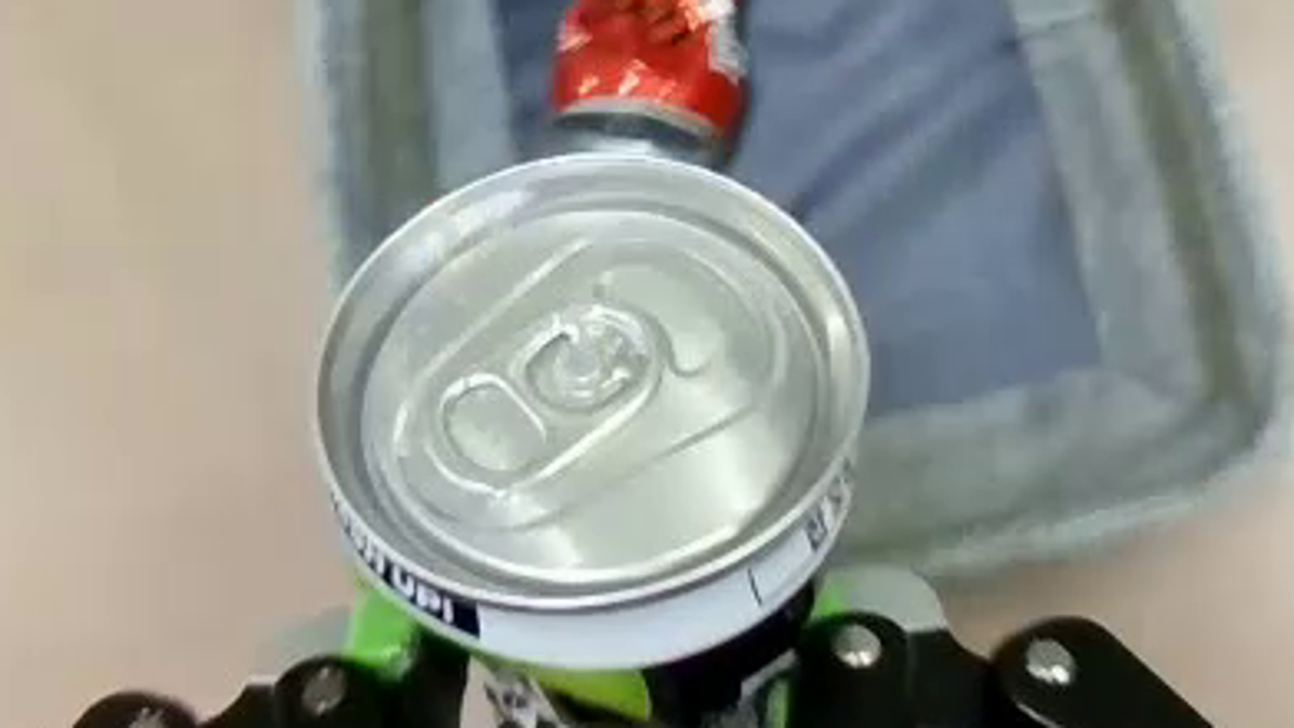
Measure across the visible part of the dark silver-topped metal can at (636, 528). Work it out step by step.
True span ~ 5.1 cm
Edges: (321, 441), (812, 577)
Span in the image = sqrt((812 - 321)**2 + (577 - 441)**2) = 509 px
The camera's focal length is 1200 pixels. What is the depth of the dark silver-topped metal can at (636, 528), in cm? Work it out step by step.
Depth = focal length * true span / span in the image = 1200 * 5.1 / 509 = 12.0 cm
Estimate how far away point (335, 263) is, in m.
0.302
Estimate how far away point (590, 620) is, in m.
0.108
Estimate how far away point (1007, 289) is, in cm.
32.1
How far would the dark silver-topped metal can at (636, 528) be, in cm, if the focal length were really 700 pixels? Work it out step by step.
Depth = focal length * true span / span in the image = 700 * 5.1 / 509 = 7.0 cm
